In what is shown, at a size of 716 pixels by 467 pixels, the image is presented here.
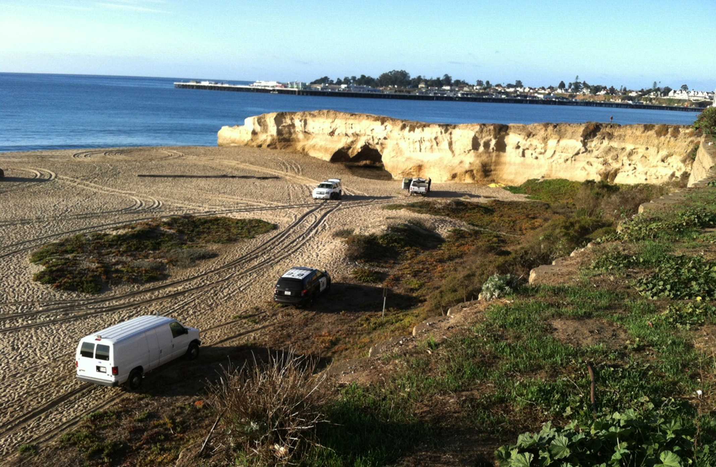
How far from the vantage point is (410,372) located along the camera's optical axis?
28.5ft

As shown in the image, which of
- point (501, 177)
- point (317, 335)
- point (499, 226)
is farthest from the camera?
point (501, 177)

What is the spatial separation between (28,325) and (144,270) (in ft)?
19.3

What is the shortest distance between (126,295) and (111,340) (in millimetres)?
8017

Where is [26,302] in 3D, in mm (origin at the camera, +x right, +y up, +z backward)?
(-12320, -2560, -20266)

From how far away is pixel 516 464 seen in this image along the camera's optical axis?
5.44 metres

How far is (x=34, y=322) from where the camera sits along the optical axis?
18.8 metres

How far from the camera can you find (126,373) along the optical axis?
14219 mm

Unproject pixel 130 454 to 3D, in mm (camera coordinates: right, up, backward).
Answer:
(-4727, -4605, -11359)

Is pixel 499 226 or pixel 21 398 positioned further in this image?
pixel 499 226

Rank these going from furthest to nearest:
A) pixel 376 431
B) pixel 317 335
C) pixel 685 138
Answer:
pixel 685 138, pixel 317 335, pixel 376 431

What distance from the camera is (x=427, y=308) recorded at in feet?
61.3

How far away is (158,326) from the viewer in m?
15.5

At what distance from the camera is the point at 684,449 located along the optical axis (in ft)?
17.8

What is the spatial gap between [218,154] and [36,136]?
112 ft

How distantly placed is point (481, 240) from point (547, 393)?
22.8 meters

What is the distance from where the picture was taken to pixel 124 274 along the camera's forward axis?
916 inches

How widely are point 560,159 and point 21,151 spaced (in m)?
54.4

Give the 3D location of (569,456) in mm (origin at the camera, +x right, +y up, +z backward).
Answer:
(2109, -2228, -5445)

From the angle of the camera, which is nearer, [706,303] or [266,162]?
[706,303]

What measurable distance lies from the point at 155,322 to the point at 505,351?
10762 millimetres

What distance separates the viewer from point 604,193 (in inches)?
1420

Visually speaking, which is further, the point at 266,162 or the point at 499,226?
the point at 266,162
